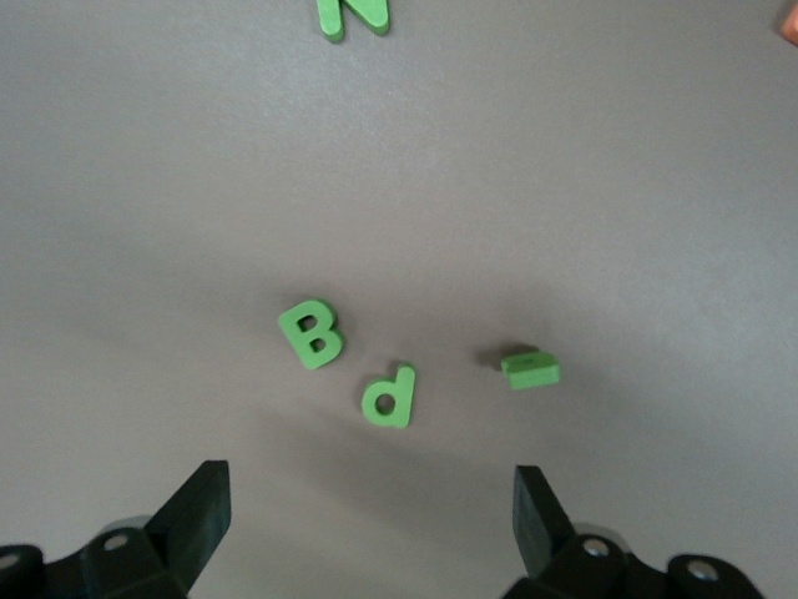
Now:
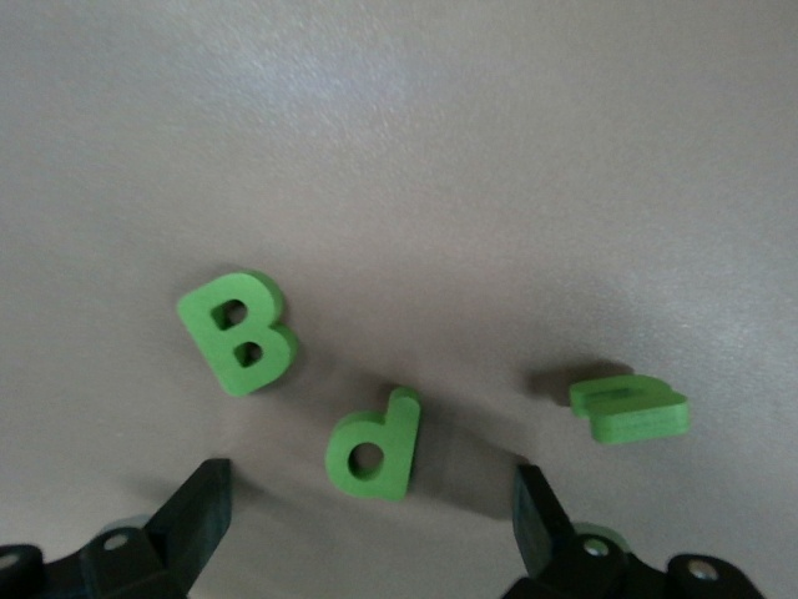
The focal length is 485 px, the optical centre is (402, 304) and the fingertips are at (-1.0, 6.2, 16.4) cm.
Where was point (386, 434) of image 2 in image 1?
[396, 389]
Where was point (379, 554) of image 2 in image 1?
[393, 461]
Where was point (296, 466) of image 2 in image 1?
[344, 408]
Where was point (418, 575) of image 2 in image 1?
[416, 473]
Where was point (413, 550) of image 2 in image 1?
[413, 458]
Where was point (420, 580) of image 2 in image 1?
[418, 476]
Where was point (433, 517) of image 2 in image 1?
[424, 437]
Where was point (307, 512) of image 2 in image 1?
[351, 436]
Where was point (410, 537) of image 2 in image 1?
[411, 450]
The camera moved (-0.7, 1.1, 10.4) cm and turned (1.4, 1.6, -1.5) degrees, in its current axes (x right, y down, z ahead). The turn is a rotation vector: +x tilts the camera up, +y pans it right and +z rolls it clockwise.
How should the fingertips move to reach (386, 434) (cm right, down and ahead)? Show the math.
Same point in image 1: (396, 389)
Lens distortion: small
Corrected for the turn = (396, 389) rotated by (-1.4, -1.6, 1.5) degrees = (380, 401)
Disparity in y = 401 − 434 = -33 px
Pixels from centre = 401 − 304 = 97 px
Depth = (focal length × move down − pixels from centre × move ahead) / disparity = (485 × 1.1 − 97 × 10.4) / (-33) = (533.5 − 1008.8) / (-33) = -475.3 / (-33) = 14.4 cm
Right of the camera = (x − centre x) × depth / focal length = (386 − 402) × 14.4 / 485 = -0.5 cm
Down from the camera = (y − centre y) × depth / focal length = (434 − 304) × 14.4 / 485 = 3.9 cm
Offset = (right, down, depth) − fingertips = (-0.5, 3.9, 14.4) − (-1.0, 6.2, 16.4) = (0.5, -2.3, -2.0) cm
Would the fingertips close on that exact spot? no
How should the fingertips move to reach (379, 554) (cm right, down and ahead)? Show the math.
Same point in image 1: (393, 461)
Lens distortion: small
Corrected for the turn = (393, 461) rotated by (-1.4, -1.6, 1.5) degrees = (375, 474)
Disparity in y = 474 − 554 = -80 px
Pixels from centre = 474 − 304 = 170 px
Depth = (focal length × move down − pixels from centre × move ahead) / disparity = (485 × 1.1 − 170 × 10.4) / (-80) = (533.5 − 1768) / (-80) = -1234.5 / (-80) = 15.4 cm
Right of the camera = (x − centre x) × depth / focal length = (379 − 402) × 15.4 / 485 = -0.7 cm
Down from the camera = (y − centre y) × depth / focal length = (554 − 304) × 15.4 / 485 = 7.9 cm
Offset = (right, down, depth) − fingertips = (-0.7, 7.9, 15.4) − (-1.0, 6.2, 16.4) = (0.3, 1.7, -1.0) cm
Would the fingertips close on that exact spot? maybe
